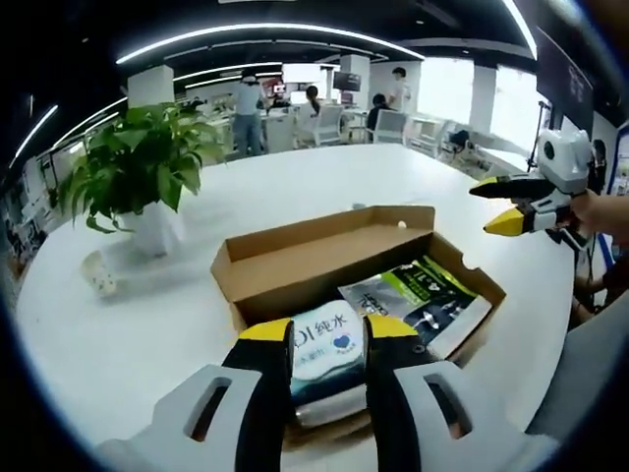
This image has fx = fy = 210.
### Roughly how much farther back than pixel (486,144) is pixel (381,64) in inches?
66.1 in

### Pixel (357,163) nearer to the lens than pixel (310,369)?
nope

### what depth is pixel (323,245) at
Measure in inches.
13.4 in

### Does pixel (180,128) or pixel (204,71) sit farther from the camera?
pixel (204,71)

